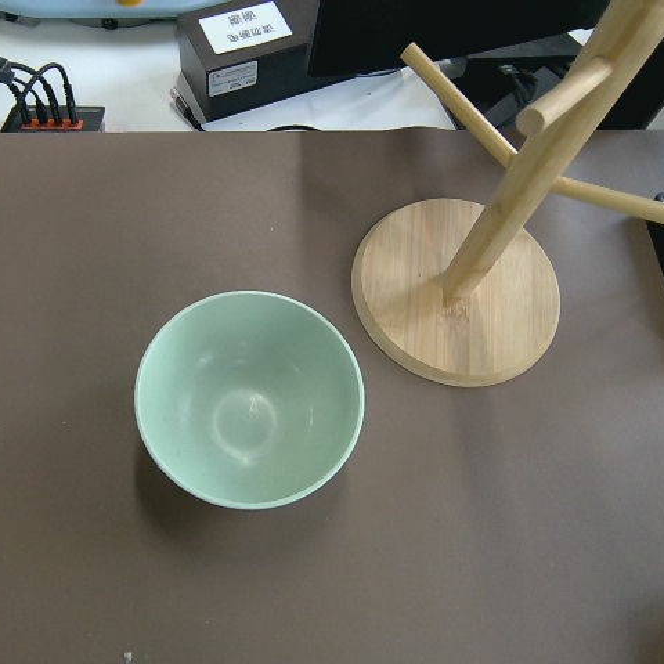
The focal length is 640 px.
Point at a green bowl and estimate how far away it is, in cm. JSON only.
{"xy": [251, 400], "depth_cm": 41.8}
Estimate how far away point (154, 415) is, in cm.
37.7
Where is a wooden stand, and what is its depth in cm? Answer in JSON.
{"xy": [457, 291], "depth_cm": 44.4}
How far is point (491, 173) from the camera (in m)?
0.516
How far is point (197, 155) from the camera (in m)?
0.514
